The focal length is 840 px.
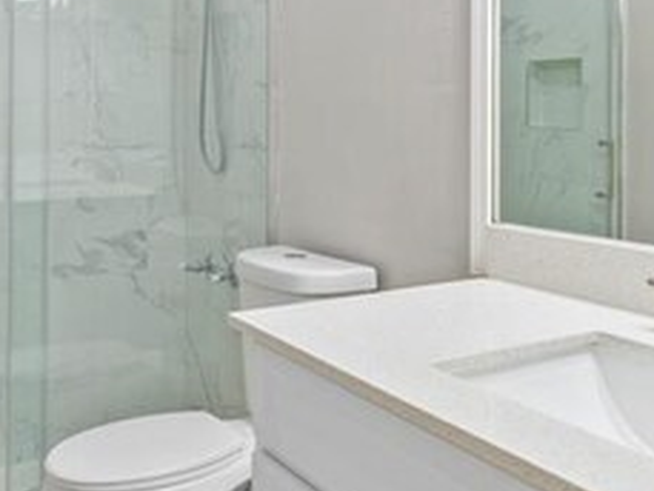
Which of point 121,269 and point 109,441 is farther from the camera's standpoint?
point 121,269

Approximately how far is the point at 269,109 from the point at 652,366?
1.52 meters

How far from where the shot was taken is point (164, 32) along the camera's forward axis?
234cm

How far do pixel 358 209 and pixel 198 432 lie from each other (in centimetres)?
61

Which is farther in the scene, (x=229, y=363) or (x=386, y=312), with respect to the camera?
(x=229, y=363)

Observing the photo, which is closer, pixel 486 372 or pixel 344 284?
pixel 486 372

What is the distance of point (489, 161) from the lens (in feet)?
5.21

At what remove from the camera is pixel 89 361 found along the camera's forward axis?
7.61ft

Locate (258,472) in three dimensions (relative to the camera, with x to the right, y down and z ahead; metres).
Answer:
(-0.09, 0.31, 1.26)

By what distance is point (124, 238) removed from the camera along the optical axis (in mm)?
2356

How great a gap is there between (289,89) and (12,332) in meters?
0.94

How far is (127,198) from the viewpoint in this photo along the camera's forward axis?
7.71 ft

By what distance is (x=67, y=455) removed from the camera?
1842mm

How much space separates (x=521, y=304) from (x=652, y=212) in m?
0.25

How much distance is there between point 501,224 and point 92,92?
125 centimetres

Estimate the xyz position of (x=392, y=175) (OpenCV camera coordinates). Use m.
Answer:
(0.15, -0.16, 1.88)

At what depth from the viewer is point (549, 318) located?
1.27 metres

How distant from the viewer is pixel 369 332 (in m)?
1.17

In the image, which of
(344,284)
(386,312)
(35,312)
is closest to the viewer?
(386,312)

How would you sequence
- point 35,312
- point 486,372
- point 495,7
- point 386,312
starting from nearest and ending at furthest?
point 486,372 < point 386,312 < point 495,7 < point 35,312

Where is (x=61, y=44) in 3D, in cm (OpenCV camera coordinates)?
(-70, -54, 223)

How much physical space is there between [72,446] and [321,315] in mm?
868

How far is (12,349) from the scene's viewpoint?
7.40ft
